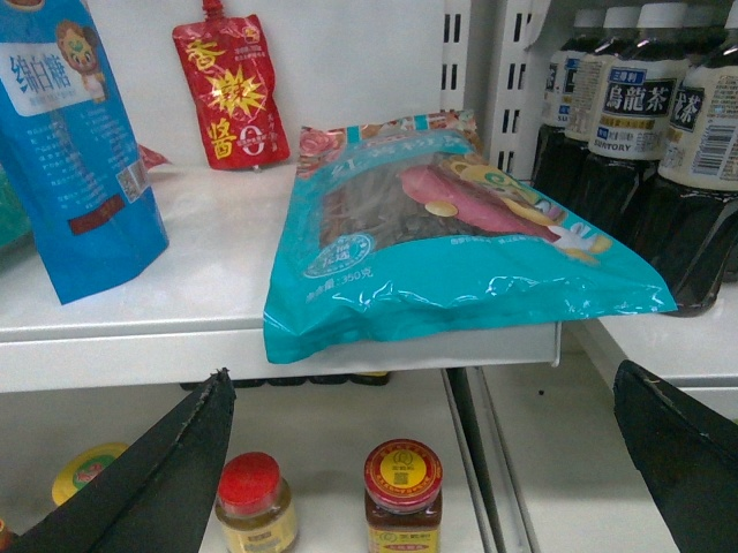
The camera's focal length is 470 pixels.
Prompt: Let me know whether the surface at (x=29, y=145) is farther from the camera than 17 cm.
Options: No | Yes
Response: Yes

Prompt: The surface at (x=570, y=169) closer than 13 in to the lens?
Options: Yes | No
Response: No

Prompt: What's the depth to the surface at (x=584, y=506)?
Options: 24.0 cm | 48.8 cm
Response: 48.8 cm

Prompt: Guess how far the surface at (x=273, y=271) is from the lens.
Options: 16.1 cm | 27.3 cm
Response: 27.3 cm

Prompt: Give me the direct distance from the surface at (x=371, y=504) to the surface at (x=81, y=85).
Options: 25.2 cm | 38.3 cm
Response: 38.3 cm

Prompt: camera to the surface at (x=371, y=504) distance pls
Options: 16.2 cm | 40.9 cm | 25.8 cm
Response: 40.9 cm

